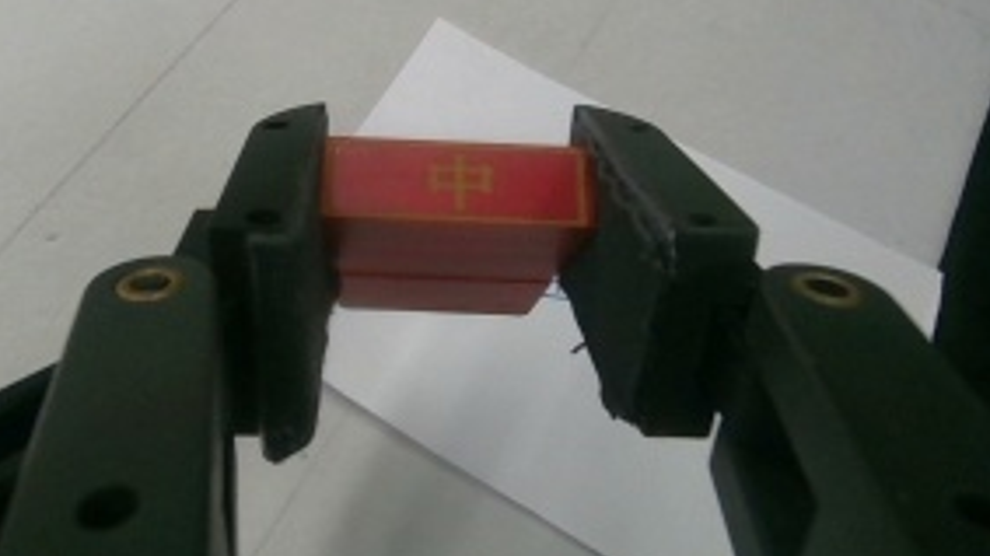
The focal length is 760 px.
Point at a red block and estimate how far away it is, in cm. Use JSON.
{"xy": [460, 218], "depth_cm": 10.0}
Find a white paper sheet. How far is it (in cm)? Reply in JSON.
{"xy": [481, 386], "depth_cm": 17.4}
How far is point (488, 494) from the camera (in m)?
0.165
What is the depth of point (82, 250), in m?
0.184
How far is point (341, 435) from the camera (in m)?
0.169
